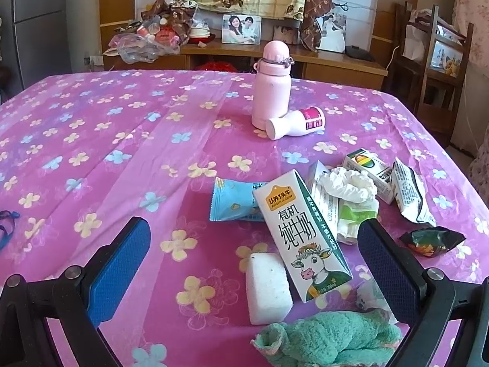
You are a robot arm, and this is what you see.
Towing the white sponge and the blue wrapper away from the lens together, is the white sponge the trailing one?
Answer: Yes.
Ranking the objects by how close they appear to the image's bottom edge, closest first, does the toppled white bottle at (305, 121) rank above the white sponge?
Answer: No.
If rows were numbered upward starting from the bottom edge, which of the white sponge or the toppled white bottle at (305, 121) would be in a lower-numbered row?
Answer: The white sponge.
